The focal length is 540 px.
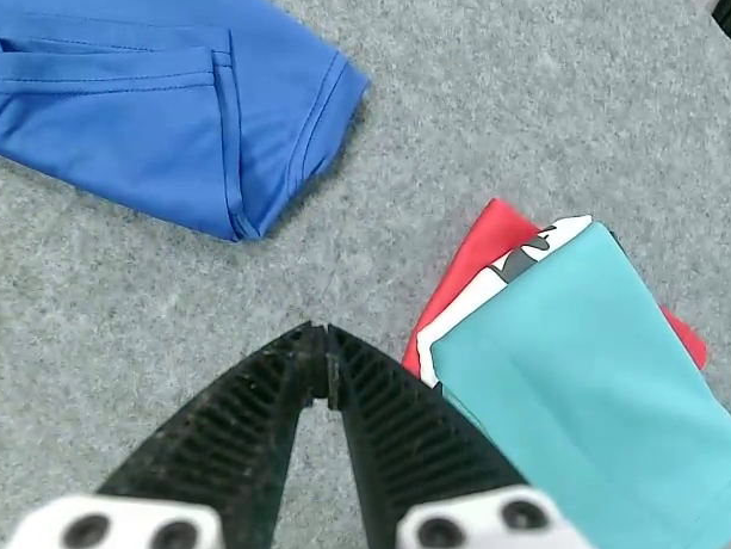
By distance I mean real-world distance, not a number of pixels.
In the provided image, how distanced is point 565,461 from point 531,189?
6.42 inches

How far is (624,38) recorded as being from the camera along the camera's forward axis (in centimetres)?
35.2

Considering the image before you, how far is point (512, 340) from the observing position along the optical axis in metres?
0.256

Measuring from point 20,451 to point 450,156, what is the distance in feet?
0.919

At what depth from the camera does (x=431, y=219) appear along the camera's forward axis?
322 millimetres

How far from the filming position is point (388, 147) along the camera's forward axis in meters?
0.314

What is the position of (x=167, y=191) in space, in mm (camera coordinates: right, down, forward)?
(-94, -39, 256)

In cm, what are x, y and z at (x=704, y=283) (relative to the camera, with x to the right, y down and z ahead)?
(23.3, 0.6, 37.7)

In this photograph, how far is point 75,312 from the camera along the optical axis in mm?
276

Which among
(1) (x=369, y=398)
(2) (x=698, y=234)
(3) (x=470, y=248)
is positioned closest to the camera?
(1) (x=369, y=398)

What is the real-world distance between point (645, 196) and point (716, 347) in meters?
0.121

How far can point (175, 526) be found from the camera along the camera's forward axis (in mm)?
74

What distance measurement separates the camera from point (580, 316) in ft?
0.892

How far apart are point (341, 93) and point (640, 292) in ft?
0.616

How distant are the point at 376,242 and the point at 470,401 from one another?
0.363 ft

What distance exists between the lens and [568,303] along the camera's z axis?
272mm

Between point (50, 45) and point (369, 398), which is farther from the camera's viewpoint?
point (50, 45)

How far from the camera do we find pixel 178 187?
257mm

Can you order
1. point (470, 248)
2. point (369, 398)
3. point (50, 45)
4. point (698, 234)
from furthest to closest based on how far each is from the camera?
point (698, 234) > point (470, 248) > point (50, 45) > point (369, 398)

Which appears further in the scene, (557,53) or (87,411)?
(557,53)

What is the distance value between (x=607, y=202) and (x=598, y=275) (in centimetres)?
9.5

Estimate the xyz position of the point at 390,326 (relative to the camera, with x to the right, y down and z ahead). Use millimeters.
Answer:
(15, 30, 318)
